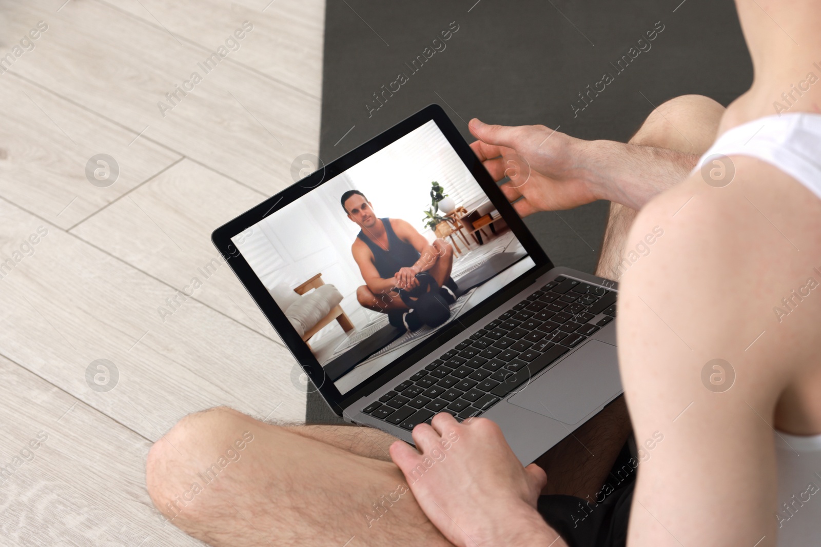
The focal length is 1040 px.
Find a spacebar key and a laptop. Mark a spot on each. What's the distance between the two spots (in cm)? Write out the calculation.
Spacebar key: pixel (529, 370), depth ≈ 105.8 cm
Laptop: pixel (379, 330), depth ≈ 108.4 cm
Gap across the image ≈ 15.8 cm
Depth gap = 108.4 - 105.8 = 2.6 cm
Distance = √(gap across the image² + depth gap²) = √(15.8² + 2.6²) = 16.0 cm
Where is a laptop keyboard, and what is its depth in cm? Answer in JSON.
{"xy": [500, 354], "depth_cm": 108.7}
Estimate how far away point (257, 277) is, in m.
1.043
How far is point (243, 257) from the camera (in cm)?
104.2
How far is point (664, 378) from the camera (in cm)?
70.0
